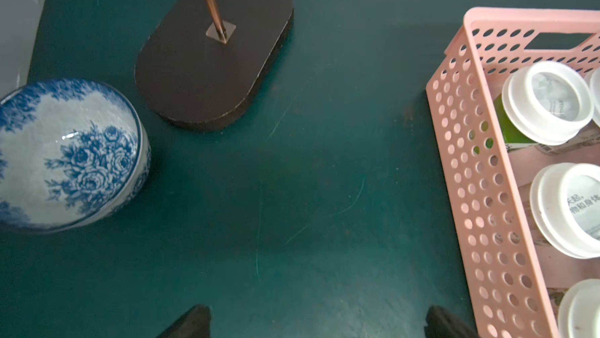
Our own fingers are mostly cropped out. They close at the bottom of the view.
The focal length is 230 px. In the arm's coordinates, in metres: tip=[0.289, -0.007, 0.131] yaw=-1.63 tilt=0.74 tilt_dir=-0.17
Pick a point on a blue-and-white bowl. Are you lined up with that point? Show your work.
Blue-and-white bowl: pixel (70, 154)
Where the gripper would land, going straight down: (306, 285)
Error right in the picture ≈ -0.217 m
Error up in the picture ≈ 0.109 m
Picture right, in the arm's axes = (cos(yaw), sin(yaw)) = (cos(-1.63), sin(-1.63)) = (-0.059, -0.998)
Picture up, in the arm's axes = (-sin(yaw), cos(yaw)) = (0.998, -0.059)
Move = error right × picture right + error up × picture up = -0.217 × (-0.059, -0.998) + 0.109 × (0.998, -0.059) = (0.122, 0.210) m
Goal = tip + move = (0.289, -0.007) + (0.122, 0.210) = (0.411, 0.203) m
Distance to move = √(0.122² + 0.210²) = 0.243 m
Lined up (within 0.02 m)? 0.243 ≥ 0.02, so no
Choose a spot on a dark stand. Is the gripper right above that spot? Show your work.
Dark stand: pixel (216, 67)
Where the gripper would land, going straight down: (306, 285)
Error right in the picture ≈ -0.097 m
Error up in the picture ≈ 0.204 m
Picture right, in the arm's axes = (cos(yaw), sin(yaw)) = (cos(-1.63), sin(-1.63)) = (-0.059, -0.998)
Picture up, in the arm's axes = (-sin(yaw), cos(yaw)) = (0.998, -0.059)
Move = error right × picture right + error up × picture up = -0.097 × (-0.059, -0.998) + 0.204 × (0.998, -0.059) = (0.209, 0.085) m
Goal = tip + move = (0.289, -0.007) + (0.209, 0.085) = (0.498, 0.078) m
Distance to move = √(0.209² + 0.085²) = 0.226 m
Lined up (within 0.02 m)? 0.226 ≥ 0.02, so no
